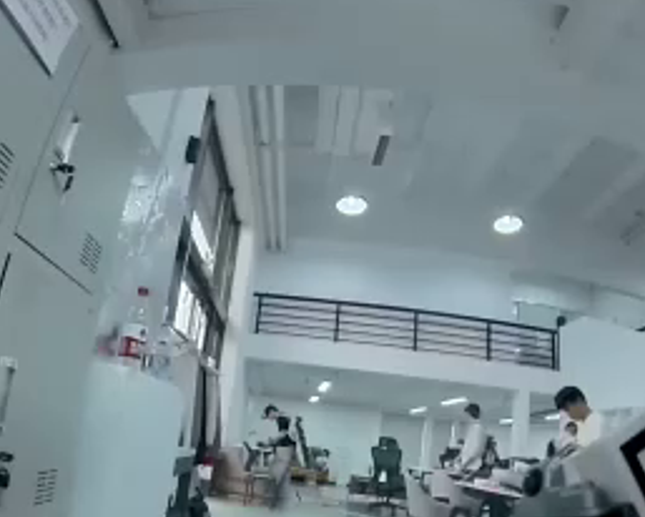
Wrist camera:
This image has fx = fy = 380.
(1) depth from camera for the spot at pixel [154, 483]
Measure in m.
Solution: 0.817 m or so.
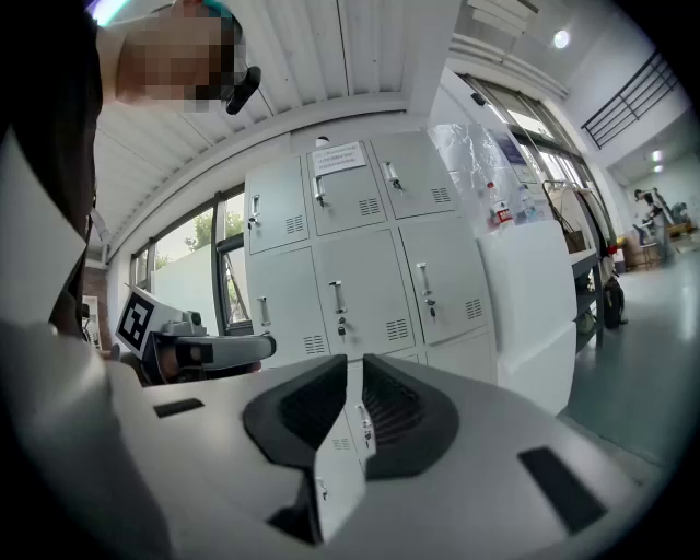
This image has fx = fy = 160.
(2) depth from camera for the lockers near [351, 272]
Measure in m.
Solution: 0.561 m or so.
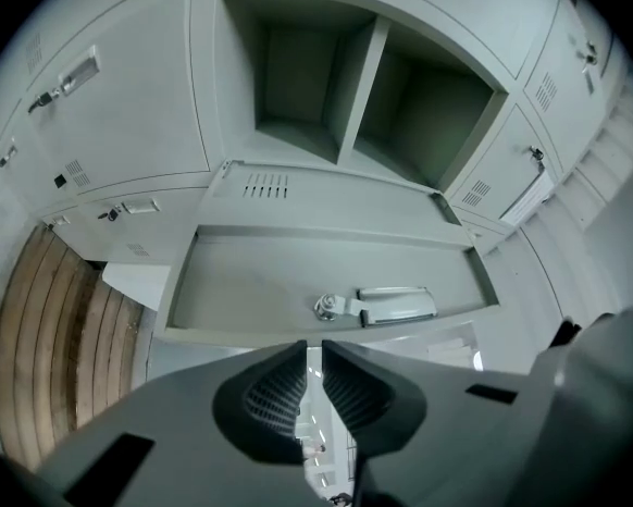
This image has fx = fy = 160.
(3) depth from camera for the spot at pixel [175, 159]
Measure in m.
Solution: 0.212 m or so.
